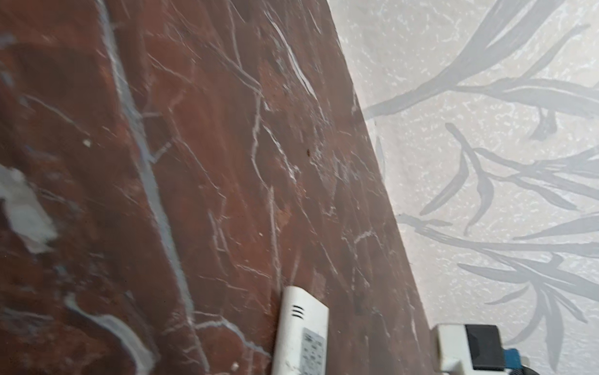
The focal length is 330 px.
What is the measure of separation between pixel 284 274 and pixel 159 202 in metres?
0.112

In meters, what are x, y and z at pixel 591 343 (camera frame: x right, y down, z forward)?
(0.630, 0.313, 0.606)

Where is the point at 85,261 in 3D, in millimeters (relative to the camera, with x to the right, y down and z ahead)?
(-86, 29, 140)

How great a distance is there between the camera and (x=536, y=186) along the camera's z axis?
531 millimetres

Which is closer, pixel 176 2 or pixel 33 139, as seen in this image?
pixel 33 139

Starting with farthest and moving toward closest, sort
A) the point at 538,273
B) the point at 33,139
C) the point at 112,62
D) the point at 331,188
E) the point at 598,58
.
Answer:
the point at 538,273 → the point at 598,58 → the point at 331,188 → the point at 112,62 → the point at 33,139

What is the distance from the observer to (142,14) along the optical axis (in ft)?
0.651

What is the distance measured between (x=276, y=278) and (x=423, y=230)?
1.563 feet

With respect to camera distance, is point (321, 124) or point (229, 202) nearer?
point (229, 202)

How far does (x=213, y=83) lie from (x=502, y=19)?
448 millimetres

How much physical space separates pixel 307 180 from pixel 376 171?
0.853 feet

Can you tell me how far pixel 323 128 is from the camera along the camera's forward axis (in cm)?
38.8

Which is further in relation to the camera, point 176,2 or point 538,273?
point 538,273

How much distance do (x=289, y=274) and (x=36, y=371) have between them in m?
0.164

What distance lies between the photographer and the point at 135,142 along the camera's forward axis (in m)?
0.174

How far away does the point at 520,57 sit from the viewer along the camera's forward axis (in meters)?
0.472

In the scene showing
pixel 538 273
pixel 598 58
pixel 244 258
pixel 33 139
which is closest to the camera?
pixel 33 139

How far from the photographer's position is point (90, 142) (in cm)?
15.5

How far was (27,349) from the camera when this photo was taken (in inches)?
4.64

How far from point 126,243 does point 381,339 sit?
1.164ft

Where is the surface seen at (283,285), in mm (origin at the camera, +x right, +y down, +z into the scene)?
(-11, 72, 250)

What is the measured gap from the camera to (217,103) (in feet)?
0.768

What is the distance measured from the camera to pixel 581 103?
46.5cm
